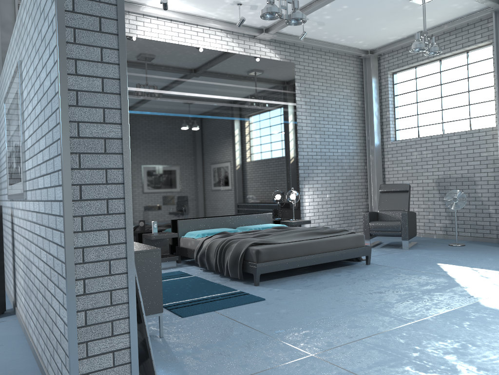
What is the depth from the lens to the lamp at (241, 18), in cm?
680.6
